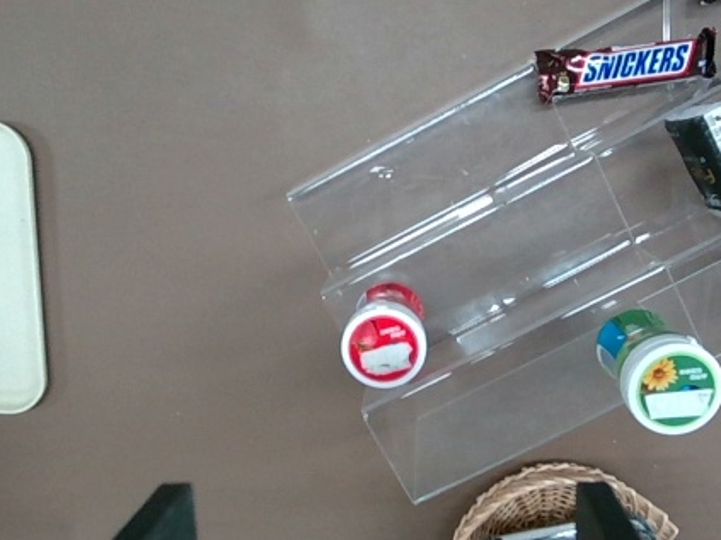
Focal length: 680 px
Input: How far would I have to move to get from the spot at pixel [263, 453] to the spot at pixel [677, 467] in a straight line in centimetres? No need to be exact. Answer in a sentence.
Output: Taking depth into account, the spot at pixel [263, 453] and the spot at pixel [677, 467] are 38 centimeters apart.
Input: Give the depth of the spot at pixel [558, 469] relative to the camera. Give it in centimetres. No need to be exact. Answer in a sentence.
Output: The camera sees the spot at pixel [558, 469] at a depth of 59 centimeters.
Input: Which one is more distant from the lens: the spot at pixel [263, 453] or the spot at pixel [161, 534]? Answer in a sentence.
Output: Depth comparison of the spot at pixel [263, 453] and the spot at pixel [161, 534]: the farther is the spot at pixel [263, 453].
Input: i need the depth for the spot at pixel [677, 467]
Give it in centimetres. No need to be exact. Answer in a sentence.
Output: From where the picture was taken, the spot at pixel [677, 467] is about 59 centimeters away.
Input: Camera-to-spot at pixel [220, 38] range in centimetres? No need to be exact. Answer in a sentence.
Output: From the lens, the spot at pixel [220, 38] is about 57 centimeters away.
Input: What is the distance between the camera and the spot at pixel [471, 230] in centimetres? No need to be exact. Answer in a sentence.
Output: The image puts the spot at pixel [471, 230] at a depth of 57 centimeters.
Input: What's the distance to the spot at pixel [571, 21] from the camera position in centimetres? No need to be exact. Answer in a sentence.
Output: The camera is separated from the spot at pixel [571, 21] by 53 centimeters.
